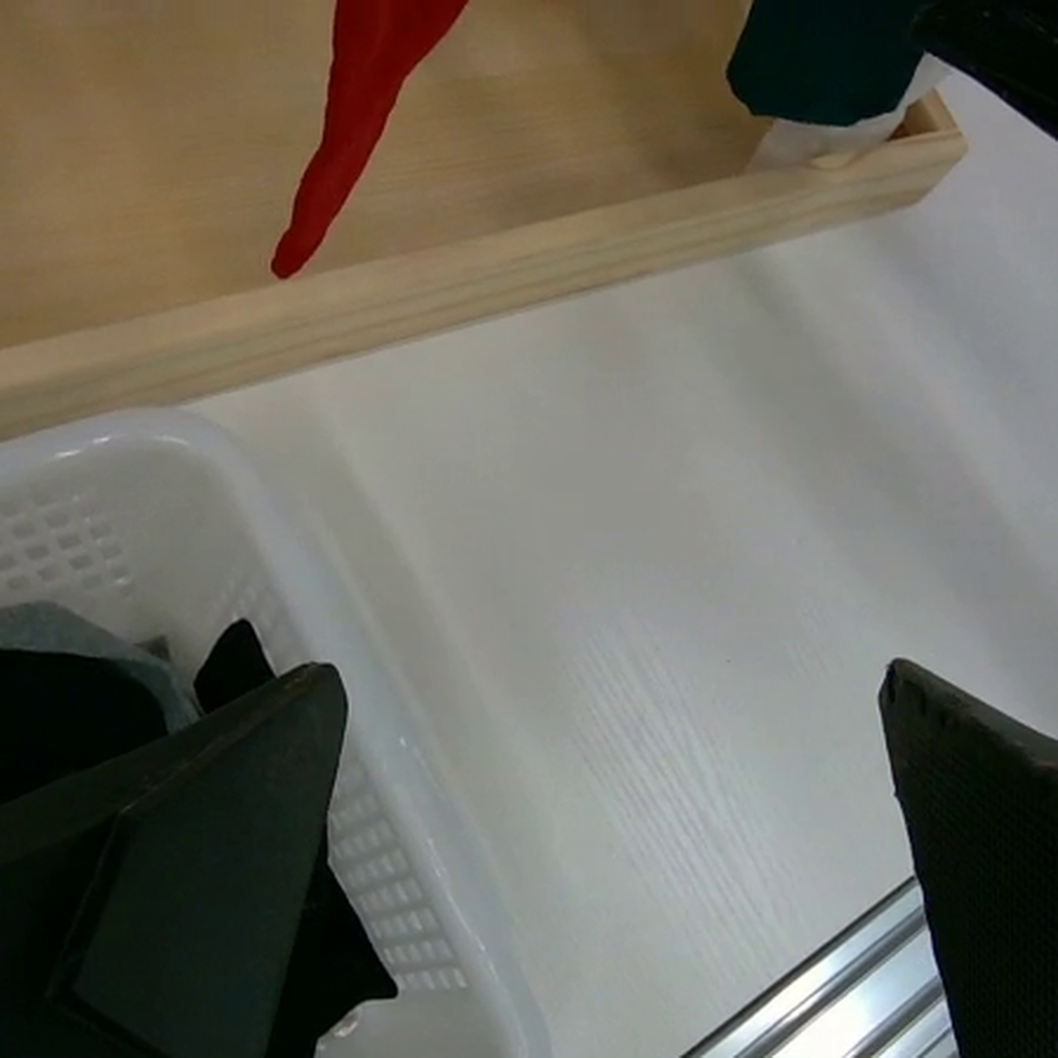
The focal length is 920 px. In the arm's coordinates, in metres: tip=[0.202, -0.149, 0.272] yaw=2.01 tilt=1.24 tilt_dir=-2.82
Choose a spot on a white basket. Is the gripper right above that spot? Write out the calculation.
White basket: pixel (394, 849)
Spot straight below the gripper: (417, 816)
Gap right in the image: about -0.016 m
Gap up in the image: about -0.017 m
Image right, in the arm's axes = (cos(yaw), sin(yaw)) = (cos(2.01), sin(2.01)) = (-0.425, 0.905)
Image up, in the arm's axes = (-sin(yaw), cos(yaw)) = (-0.905, -0.425)
Move = gap right * image right + gap up * image up = -0.016 * (-0.425, 0.905) + (-0.017) * (-0.905, -0.425) = (0.022, -0.007) m
Goal = tip + move = (0.202, -0.149) + (0.022, -0.007) = (0.224, -0.156) m
Distance to move = sqrt(0.022^2 + (-0.007)^2) = 0.023 m
Lined up (within 0.02 m)? 0.023 >= 0.02, so no
